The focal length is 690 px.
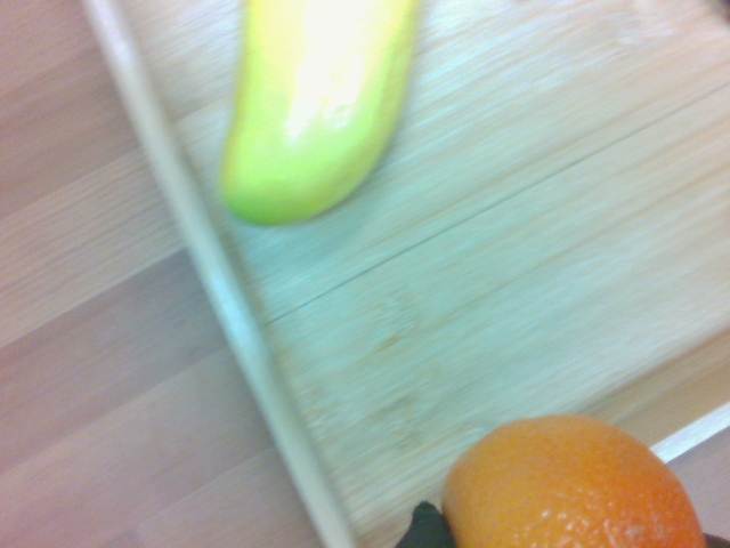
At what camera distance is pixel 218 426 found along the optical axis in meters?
0.265

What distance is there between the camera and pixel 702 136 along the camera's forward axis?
0.265 m

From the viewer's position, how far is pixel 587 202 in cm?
26.1

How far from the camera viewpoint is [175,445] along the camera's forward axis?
0.263 metres

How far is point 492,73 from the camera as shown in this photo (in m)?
0.261

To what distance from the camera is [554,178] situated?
26.0 centimetres

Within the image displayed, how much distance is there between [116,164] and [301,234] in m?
0.077

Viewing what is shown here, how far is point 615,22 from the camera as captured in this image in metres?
0.265

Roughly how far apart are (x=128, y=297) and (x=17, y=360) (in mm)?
46

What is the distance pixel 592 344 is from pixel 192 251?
0.152m

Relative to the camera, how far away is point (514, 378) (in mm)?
256

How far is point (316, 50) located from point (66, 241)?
0.397 feet

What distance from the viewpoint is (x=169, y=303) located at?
26.4cm

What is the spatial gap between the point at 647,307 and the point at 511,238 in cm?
5.7

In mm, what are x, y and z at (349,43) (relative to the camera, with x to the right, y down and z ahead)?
(-5, -71, 221)

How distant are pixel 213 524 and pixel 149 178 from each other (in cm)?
13.4

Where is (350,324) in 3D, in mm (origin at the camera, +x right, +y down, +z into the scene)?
(-6, 21, 254)

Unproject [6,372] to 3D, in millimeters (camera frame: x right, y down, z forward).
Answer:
(-133, 39, 258)
